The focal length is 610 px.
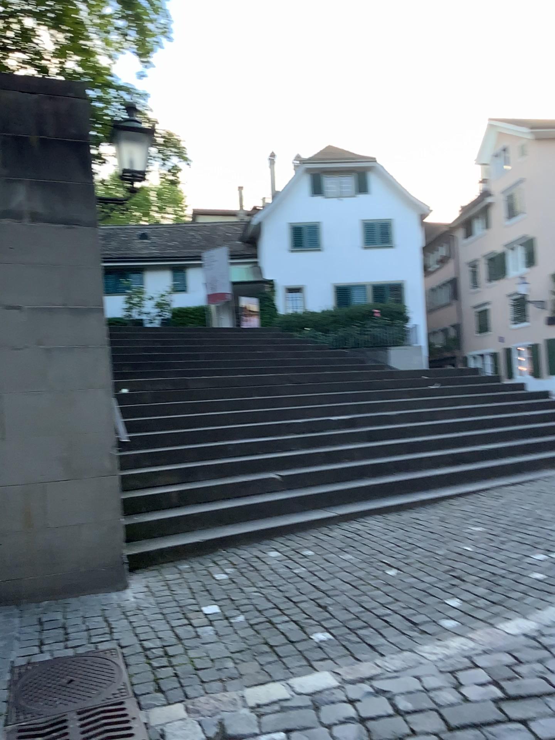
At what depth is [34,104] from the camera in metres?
4.18

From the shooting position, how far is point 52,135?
4.22m

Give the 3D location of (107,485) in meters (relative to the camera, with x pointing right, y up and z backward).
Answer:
(-1.14, -0.83, -4.13)

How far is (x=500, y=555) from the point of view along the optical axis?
4176 millimetres

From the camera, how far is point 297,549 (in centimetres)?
457

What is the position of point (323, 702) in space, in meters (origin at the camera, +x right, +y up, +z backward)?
(0.20, -1.43, -2.57)

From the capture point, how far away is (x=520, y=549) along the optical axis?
166 inches

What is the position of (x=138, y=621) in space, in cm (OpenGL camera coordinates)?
(-78, -147, -348)

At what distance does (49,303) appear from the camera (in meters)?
4.12

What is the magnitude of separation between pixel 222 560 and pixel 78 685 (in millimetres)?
1730

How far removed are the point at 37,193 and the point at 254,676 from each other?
129 inches

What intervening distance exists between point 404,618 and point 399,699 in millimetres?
874

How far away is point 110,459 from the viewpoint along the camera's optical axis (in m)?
4.15

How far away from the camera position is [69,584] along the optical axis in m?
3.96

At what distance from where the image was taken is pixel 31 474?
13.1 feet

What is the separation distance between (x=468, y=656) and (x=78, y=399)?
2794 millimetres

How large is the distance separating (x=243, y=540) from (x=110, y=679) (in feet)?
6.64
